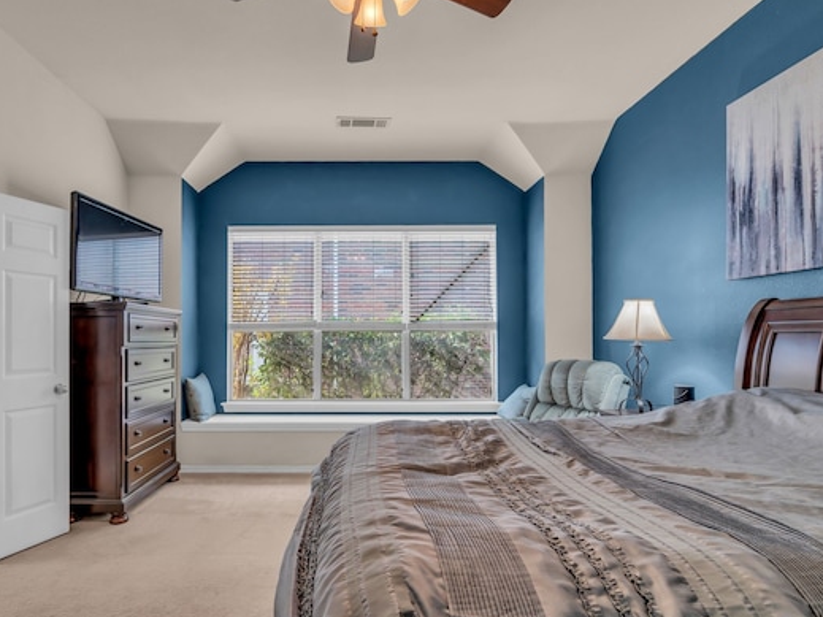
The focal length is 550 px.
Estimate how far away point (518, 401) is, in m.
4.492
